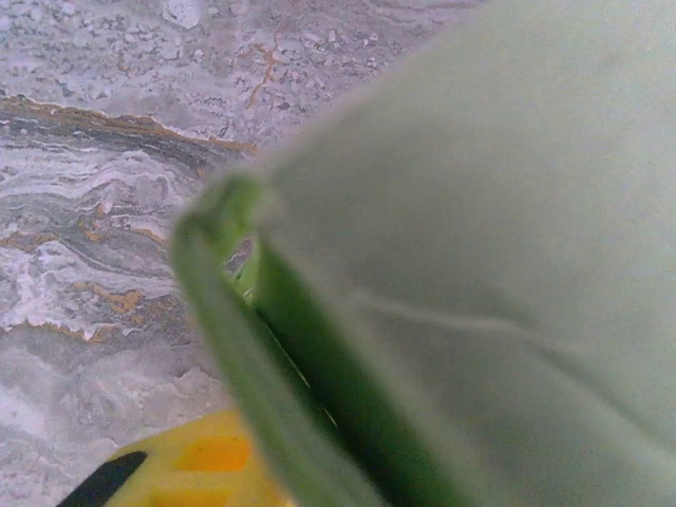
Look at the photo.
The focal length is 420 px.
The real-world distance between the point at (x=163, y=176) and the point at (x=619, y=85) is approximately 0.154 metres.
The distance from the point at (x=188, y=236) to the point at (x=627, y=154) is 0.144 metres.
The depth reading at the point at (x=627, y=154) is 0.139 metres.
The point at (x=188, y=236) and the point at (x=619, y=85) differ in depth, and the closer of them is the point at (x=188, y=236).
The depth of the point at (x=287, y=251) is 0.106 metres.
